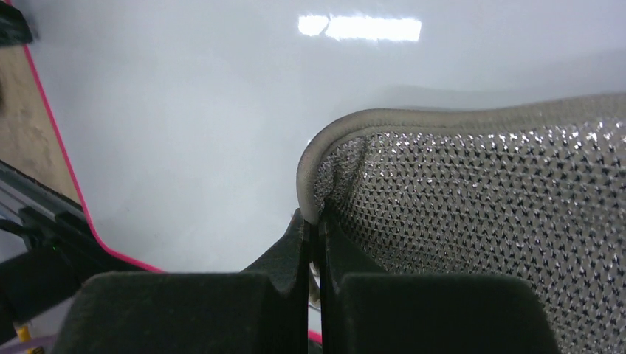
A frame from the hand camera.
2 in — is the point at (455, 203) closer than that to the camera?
No
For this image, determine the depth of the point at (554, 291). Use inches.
3.9 in, roughly.
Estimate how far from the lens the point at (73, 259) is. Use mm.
Estimated at 320 mm.
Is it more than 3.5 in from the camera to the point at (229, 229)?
Yes
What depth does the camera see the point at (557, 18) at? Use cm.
Roughly 9.0 cm.
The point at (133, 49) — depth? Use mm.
About 185 mm.
